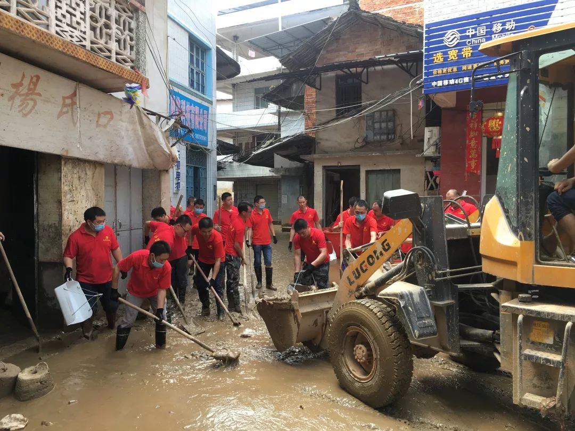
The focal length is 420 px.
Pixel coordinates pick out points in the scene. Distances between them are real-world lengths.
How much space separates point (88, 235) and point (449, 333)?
4.30 metres

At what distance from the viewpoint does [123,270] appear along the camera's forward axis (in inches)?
199

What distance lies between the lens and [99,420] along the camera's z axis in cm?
337

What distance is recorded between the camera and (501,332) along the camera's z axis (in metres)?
2.86

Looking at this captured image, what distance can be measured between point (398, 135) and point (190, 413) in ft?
40.1

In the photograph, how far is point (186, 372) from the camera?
14.3 feet

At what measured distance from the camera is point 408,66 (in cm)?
1334

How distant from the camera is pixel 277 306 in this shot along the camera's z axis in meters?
4.43

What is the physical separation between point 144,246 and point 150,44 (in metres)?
4.29

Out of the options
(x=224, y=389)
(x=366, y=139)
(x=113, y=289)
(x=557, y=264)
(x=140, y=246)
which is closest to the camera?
(x=557, y=264)

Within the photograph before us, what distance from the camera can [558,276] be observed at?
2512mm

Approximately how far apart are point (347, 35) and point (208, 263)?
1116 cm

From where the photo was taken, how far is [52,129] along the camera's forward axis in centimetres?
521

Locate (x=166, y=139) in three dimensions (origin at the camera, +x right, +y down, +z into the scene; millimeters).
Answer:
(-2182, -1383, 7590)

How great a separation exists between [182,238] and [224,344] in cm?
213

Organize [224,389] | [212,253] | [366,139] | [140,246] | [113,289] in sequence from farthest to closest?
1. [366,139]
2. [140,246]
3. [212,253]
4. [113,289]
5. [224,389]

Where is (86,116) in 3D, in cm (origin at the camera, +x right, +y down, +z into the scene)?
(-275, -135, 574)

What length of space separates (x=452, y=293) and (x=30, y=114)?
4958 mm

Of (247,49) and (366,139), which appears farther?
(247,49)

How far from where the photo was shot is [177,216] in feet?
29.4

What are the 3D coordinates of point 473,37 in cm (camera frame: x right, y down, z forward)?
(391, -376, 884)

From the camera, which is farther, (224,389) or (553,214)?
(224,389)

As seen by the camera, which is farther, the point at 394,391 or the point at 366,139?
the point at 366,139
